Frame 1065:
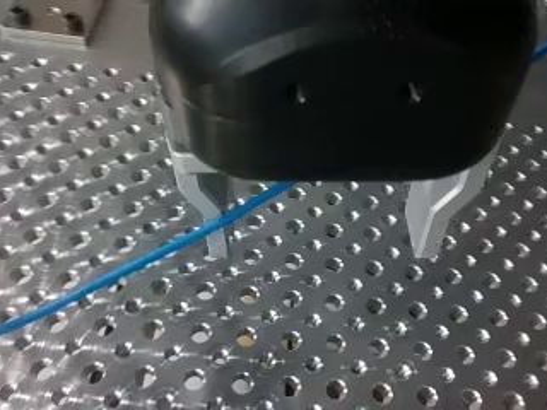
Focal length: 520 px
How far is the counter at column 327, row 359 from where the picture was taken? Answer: 22.6 centimetres.
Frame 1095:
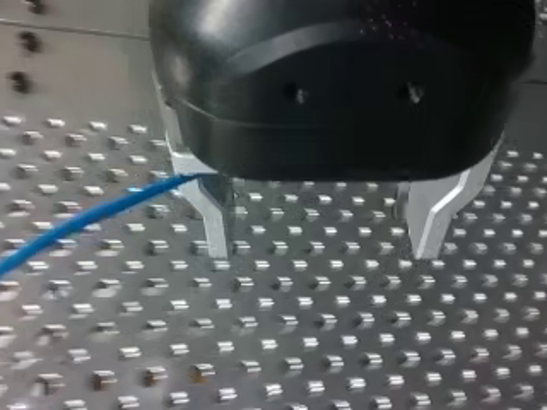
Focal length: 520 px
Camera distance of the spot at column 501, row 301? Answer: 28.0 centimetres.
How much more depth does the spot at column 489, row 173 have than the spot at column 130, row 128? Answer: 5.2 centimetres.
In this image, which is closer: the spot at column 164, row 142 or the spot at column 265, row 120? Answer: The spot at column 265, row 120.
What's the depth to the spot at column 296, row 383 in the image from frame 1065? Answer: 21.9 centimetres.
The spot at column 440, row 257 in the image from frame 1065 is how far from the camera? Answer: 26.2 centimetres.
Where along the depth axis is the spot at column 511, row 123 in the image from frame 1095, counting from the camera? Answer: 35.9 centimetres.
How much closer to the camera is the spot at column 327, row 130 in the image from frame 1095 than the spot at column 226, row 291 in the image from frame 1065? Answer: 15.3 centimetres.
